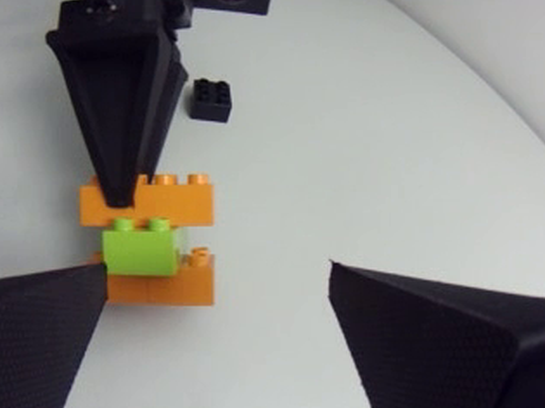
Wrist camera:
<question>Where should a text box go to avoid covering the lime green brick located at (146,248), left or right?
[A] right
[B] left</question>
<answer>A</answer>
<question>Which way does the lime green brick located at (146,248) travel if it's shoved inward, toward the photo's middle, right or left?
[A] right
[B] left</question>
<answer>A</answer>
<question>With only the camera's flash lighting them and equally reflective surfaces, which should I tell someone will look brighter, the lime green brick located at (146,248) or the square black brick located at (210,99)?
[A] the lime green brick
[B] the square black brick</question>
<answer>A</answer>
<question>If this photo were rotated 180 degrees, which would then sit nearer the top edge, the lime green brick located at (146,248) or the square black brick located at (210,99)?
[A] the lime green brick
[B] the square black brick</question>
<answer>A</answer>
